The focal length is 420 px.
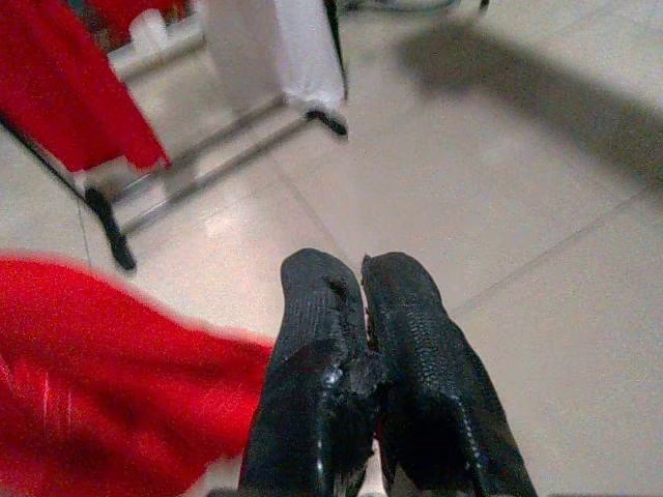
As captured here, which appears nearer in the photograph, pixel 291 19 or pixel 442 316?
pixel 442 316

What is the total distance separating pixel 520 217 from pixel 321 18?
629 mm

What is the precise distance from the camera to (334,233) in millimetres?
931

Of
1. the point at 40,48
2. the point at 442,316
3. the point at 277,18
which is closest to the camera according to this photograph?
the point at 442,316

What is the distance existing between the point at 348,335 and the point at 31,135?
1.08 meters

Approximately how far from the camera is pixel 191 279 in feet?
3.11

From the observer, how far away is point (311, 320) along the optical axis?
0.220ft

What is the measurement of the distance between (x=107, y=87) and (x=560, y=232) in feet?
3.09

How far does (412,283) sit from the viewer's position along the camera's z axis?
0.08m

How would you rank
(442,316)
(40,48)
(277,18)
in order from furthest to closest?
1. (277,18)
2. (40,48)
3. (442,316)

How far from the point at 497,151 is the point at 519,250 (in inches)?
10.10

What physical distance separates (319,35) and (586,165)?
67.2cm

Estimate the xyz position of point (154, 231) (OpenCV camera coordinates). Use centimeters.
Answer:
(-45.3, -3.4, 106.1)

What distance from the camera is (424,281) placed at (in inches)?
3.11

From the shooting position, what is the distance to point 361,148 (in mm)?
1057

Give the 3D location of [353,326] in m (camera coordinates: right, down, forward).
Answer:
(0.004, 0.013, 0.066)

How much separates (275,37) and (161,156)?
40.5 centimetres

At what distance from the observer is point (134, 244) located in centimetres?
105.0

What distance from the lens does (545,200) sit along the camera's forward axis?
87.5 cm

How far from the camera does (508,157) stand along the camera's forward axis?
94.0cm

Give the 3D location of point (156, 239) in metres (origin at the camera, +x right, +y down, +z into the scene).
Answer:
(-0.440, -0.012, 1.044)

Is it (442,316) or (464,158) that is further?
(464,158)
